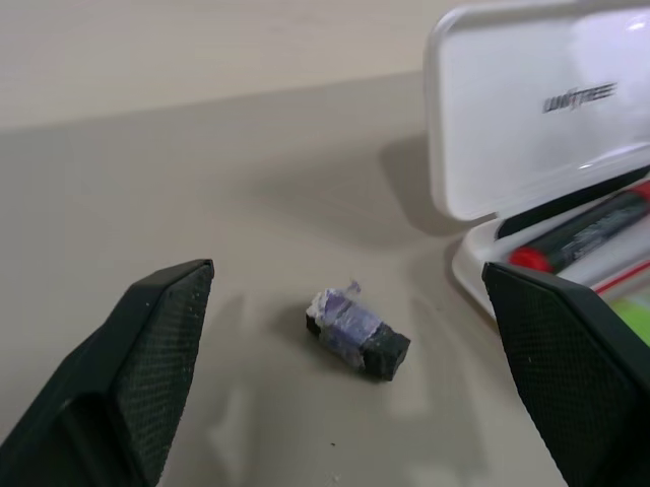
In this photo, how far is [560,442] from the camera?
70 millimetres

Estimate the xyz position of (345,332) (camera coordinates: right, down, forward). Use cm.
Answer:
(0.7, 2.9, 13.2)

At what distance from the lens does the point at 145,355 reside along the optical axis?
0.065 meters

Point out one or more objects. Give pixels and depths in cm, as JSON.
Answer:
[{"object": "small grey block", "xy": [356, 334], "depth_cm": 13.2}]

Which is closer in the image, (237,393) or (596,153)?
(237,393)

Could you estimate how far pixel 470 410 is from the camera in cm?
12.6

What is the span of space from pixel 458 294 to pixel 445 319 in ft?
0.051

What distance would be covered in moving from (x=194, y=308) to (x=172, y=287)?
0.53 inches

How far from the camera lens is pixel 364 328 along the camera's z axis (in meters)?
0.134

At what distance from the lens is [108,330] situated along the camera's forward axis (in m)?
0.064

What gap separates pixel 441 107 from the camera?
165 mm

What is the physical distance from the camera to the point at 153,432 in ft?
0.218

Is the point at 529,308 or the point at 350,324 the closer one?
the point at 529,308

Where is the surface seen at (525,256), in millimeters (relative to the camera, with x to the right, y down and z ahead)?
(85, 5, 169)

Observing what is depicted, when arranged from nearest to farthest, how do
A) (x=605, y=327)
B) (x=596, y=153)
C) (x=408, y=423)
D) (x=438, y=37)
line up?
(x=605, y=327) < (x=408, y=423) < (x=438, y=37) < (x=596, y=153)

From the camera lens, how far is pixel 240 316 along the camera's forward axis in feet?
0.483

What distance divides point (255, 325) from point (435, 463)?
7.3 cm

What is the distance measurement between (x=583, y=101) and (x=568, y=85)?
0.047 ft
